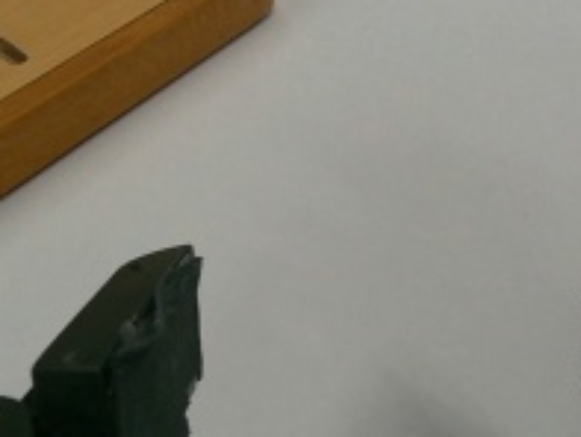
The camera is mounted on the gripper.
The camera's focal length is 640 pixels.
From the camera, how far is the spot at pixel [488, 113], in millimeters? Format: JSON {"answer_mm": 193}
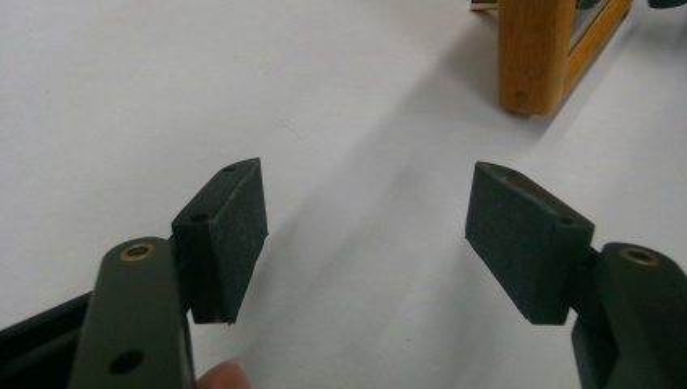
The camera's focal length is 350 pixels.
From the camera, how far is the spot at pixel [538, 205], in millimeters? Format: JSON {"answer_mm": 76}
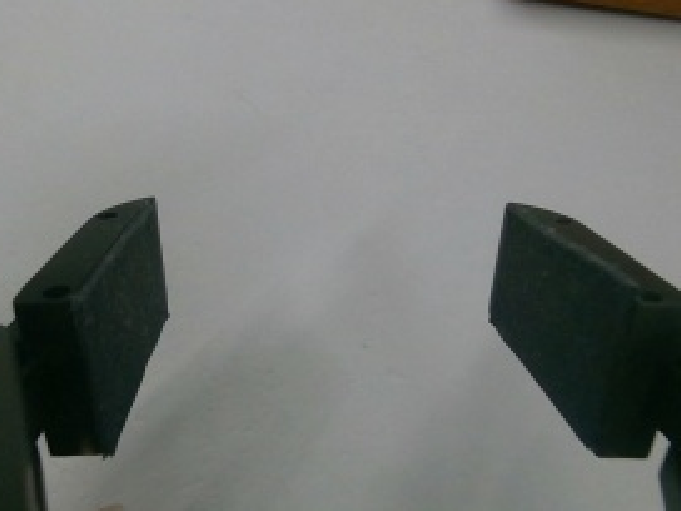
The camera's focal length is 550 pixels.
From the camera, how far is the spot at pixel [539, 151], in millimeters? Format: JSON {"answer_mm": 183}
